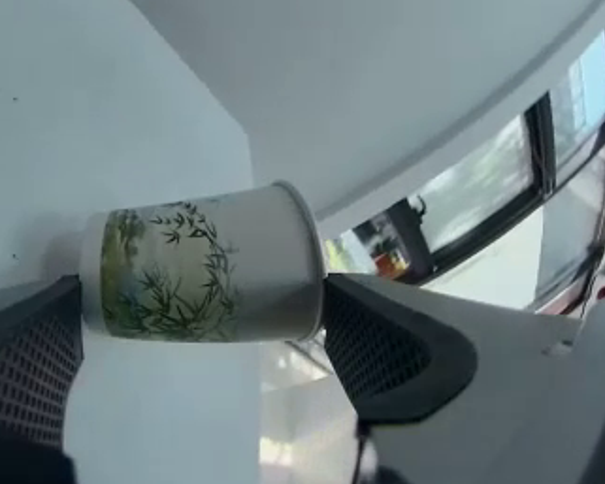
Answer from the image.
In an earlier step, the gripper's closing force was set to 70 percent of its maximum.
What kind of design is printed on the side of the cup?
The cup bears a printed design of green, bamboo-like leaves and stems.
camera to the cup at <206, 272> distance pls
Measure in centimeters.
around 8.6cm
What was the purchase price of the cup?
The photo cannot show that.
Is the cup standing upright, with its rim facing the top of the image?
No, the cup appears on its side in the image, with its rim facing right.
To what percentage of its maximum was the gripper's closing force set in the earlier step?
70 percent
